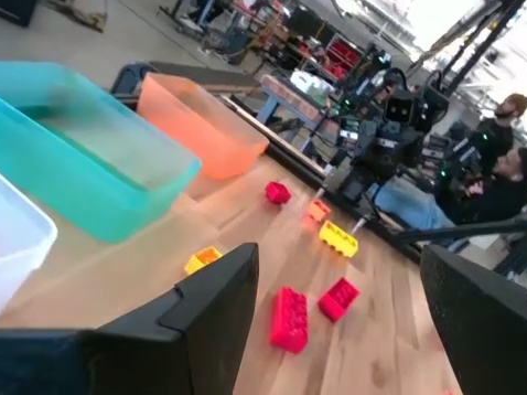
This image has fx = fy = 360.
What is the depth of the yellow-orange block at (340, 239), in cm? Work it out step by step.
Actual span ~ 6.9 cm
Opposite edges: (322, 228), (357, 251)
Span in the image = sqrt((357 - 322)**2 + (251 - 228)**2) = 42 px
Depth = focal length * actual span / span in the image = 360 * 6.9 / 42 = 59.1 cm
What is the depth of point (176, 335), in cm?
5.6
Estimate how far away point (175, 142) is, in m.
0.398
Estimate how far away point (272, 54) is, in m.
4.741
